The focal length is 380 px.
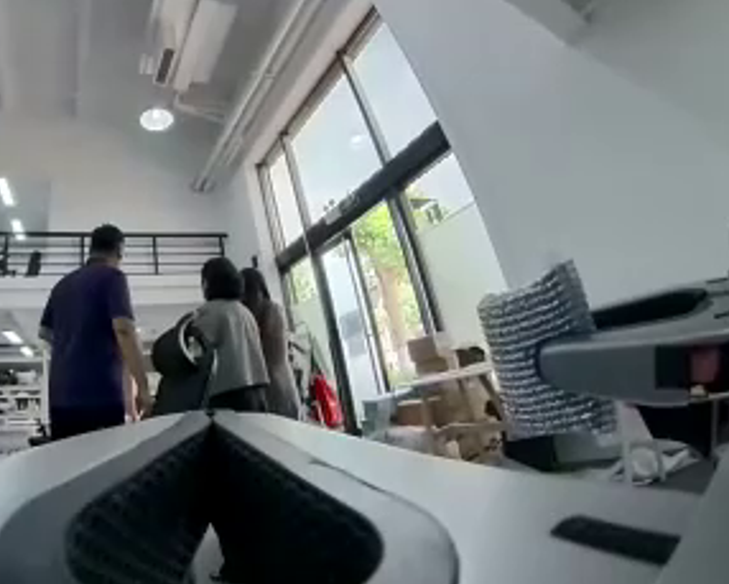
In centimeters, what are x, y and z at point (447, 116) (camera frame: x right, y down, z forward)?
(74.5, -139.2, 312.8)

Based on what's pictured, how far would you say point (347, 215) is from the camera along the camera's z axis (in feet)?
15.060

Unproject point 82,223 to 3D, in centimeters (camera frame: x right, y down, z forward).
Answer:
(-422.4, -96.6, 475.8)

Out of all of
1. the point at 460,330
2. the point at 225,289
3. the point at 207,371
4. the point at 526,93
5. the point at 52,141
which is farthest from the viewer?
the point at 52,141

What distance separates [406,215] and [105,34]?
461.3 cm

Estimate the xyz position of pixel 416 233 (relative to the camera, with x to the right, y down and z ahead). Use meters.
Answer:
(0.526, -0.568, 4.002)

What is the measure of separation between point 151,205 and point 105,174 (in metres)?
0.948

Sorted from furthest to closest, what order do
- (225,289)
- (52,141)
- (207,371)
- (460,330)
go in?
(52,141)
(460,330)
(225,289)
(207,371)

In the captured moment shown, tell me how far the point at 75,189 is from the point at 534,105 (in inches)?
237.16

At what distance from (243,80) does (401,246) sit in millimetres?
3712

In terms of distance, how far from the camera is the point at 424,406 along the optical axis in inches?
100.11

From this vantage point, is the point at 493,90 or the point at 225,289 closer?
the point at 225,289

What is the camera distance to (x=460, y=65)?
2.951 meters

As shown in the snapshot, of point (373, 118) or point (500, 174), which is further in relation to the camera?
point (373, 118)

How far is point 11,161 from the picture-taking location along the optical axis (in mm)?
3998

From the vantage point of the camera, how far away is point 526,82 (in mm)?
2634

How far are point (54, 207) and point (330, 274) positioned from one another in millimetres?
4331

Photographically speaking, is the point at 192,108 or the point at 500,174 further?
the point at 192,108

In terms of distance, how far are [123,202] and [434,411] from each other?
537.9cm

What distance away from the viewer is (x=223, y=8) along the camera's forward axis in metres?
3.633

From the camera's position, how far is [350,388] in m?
5.026

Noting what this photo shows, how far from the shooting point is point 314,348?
5327 mm

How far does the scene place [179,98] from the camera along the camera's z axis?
4.819 metres
